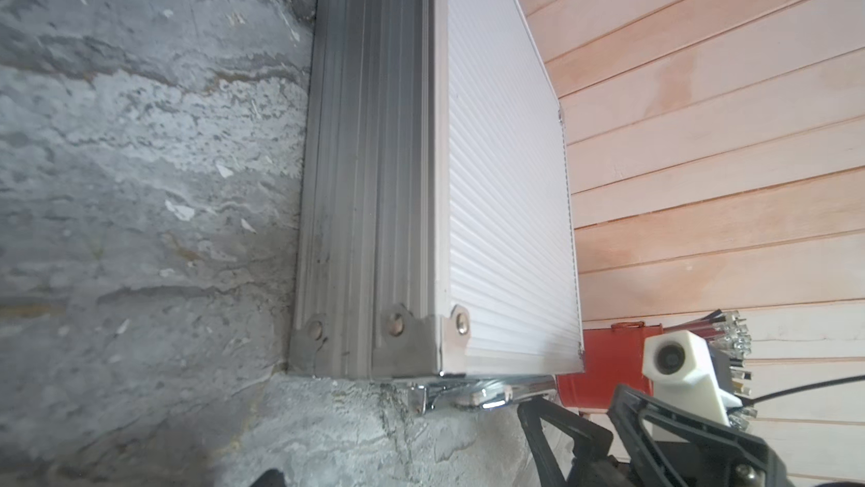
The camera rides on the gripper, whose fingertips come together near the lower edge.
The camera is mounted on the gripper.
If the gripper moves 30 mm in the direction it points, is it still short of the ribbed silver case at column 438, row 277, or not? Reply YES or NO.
NO

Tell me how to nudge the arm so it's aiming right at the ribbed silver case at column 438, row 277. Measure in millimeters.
Shift 0 mm left and 48 mm up.

